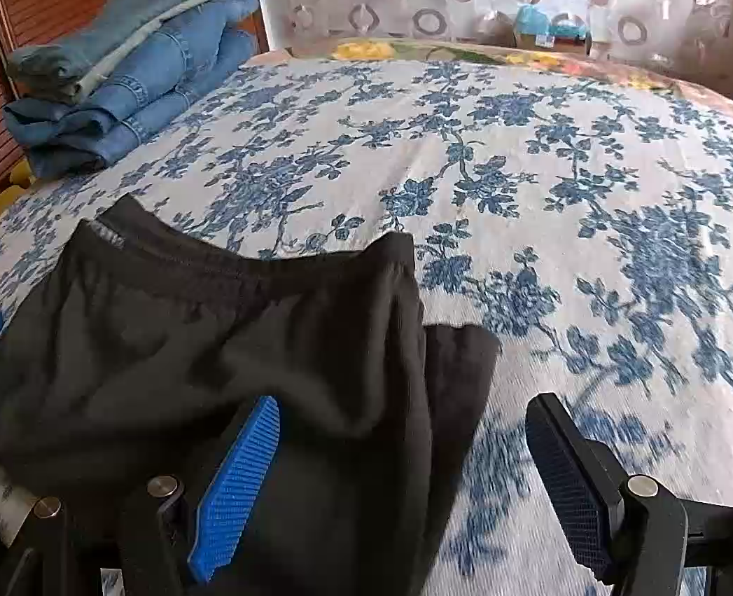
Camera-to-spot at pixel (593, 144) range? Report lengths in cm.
23.5 cm
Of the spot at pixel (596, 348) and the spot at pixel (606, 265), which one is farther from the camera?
the spot at pixel (606, 265)
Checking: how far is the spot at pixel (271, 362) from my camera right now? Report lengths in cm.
13.7 cm
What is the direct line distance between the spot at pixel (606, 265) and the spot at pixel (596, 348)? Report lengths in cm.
4.6 cm
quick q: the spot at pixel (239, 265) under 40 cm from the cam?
yes
